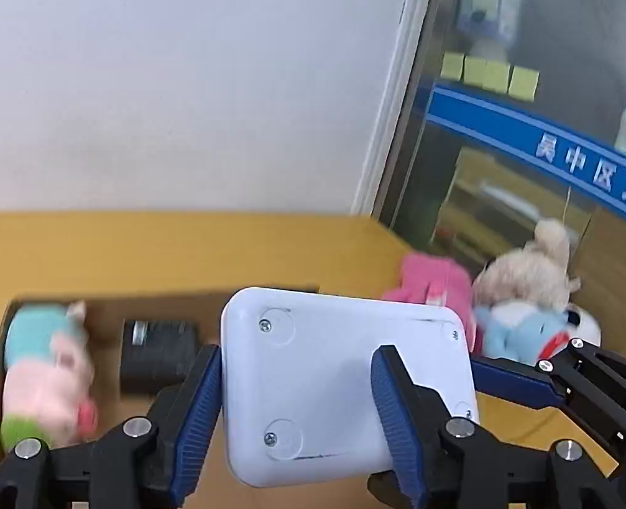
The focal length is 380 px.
How far away does the point at [305, 404] sit from the point where this was shot (inches)?
From the lens, the point at [305, 404] is about 4.5 inches away.
how far away is the black adapter at [160, 357] from the camera in this shot
I need it in inches.
The depth of the black adapter at [160, 357] is 15.9 inches.
How far off is the pig plush at [48, 381] from whoever took this picture (inches)?
The z-distance from the camera to the pig plush at [48, 381] is 10.7 inches.
what is distance of the point at [173, 233] to the camera
I need it in inches.
The distance from the camera to the point at [173, 233] is 30.3 inches.
Checking: how far is the point at [289, 503] from my camera right now (inches)?
The distance between the camera and the point at [289, 503] comes out to 12.9 inches.
Checking: how far is the point at [133, 321] from my camera right now (inches)?
Seen from the camera, the point at [133, 321] lies at a depth of 17.3 inches.
